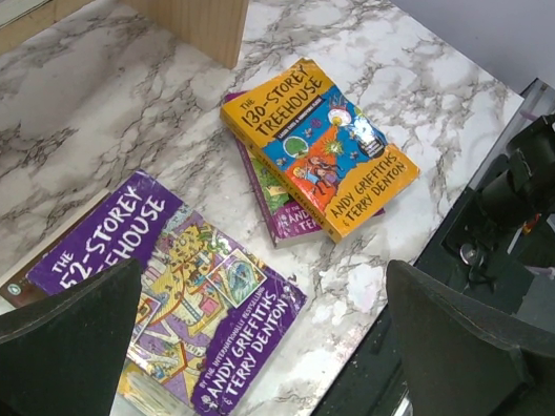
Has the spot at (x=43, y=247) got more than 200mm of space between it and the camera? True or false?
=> true
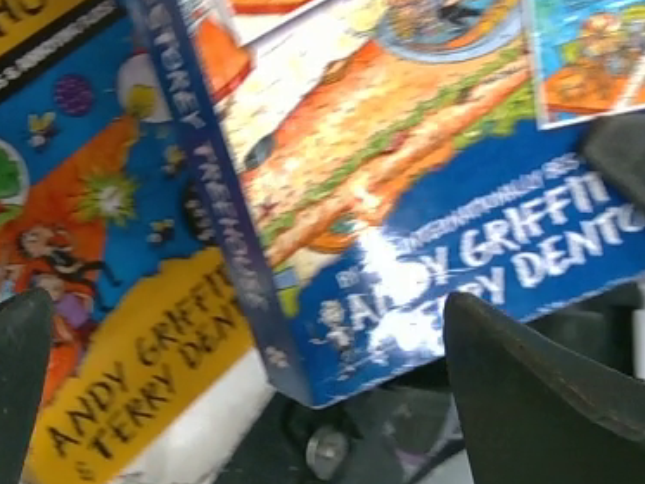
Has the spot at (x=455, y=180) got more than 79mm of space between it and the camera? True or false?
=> true
